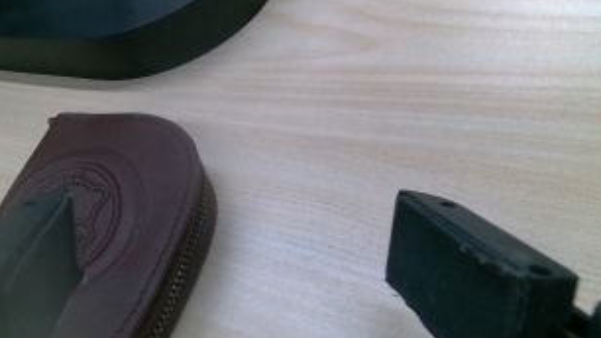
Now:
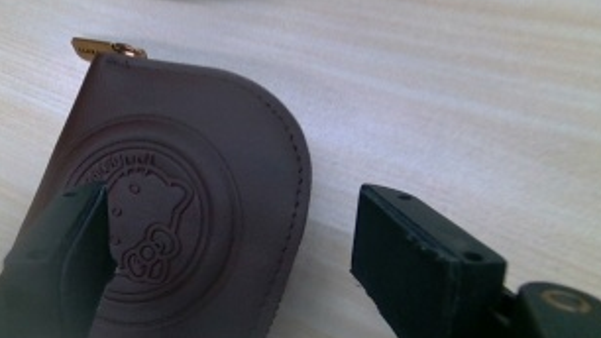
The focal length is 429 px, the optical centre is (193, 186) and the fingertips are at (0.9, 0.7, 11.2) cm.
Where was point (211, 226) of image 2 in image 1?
[119, 218]
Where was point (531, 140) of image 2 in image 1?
[389, 152]
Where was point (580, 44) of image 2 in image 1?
[413, 84]
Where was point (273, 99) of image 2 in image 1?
[178, 127]
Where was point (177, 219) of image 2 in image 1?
[94, 214]
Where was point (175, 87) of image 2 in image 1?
[107, 127]
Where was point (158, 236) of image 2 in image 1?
[78, 229]
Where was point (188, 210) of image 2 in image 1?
[103, 207]
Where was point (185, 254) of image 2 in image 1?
[96, 240]
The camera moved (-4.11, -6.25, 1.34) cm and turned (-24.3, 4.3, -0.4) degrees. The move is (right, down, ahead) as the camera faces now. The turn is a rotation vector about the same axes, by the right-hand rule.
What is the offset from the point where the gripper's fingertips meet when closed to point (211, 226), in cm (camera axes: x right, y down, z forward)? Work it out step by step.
In image 1: (119, 218)
Lens distortion: small
Without the rotation = (119, 218) rotated by (24.3, -4.3, 0.4) degrees = (80, 28)
Shift in y = 28 - 226 = -198 px
Pixels from centre = 28 - 186 = -158 px
Depth = (focal length * move down - pixels from centre * move ahead) / shift = (429 * (-6.25) - (-158) * 1.34) / (-198) = (-2681.25 - (-211.72)) / (-198) = -2469.53 / (-198) = 12.5 cm
Right of the camera = (x - centre x) * depth / focal length = (211 - 193) * 12.5 / 429 = 0.5 cm
Down from the camera = (y - centre y) * depth / focal length = (226 - 186) * 12.5 / 429 = 1.2 cm
Offset = (right, down, depth) - fingertips = (0.5, 1.2, 12.5) - (0.9, 0.7, 11.2) = (-0.4, 0.5, 1.3) cm
Between the fingers? maybe
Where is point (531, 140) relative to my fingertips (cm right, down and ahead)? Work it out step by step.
In image 1: (389, 152)
Lens distortion: small
Without the rotation = (389, 152) rotated by (24.3, -4.3, 0.4) degrees = (375, -44)
Shift in y = -44 - 140 = -184 px
Pixels from centre = -44 - 186 = -230 px
Depth = (focal length * move down - pixels from centre * move ahead) / shift = (429 * (-6.25) - (-230) * 1.34) / (-184) = (-2681.25 - (-308.2)) / (-184) = -2373.05 / (-184) = 12.9 cm
Right of the camera = (x - centre x) * depth / focal length = (531 - 193) * 12.9 / 429 = 10.2 cm
Down from the camera = (y - centre y) * depth / focal length = (140 - 186) * 12.9 / 429 = -1.4 cm
Offset = (right, down, depth) - fingertips = (10.2, -1.4, 12.9) - (0.9, 0.7, 11.2) = (9.3, -2.1, 1.7) cm
Between the fingers? no
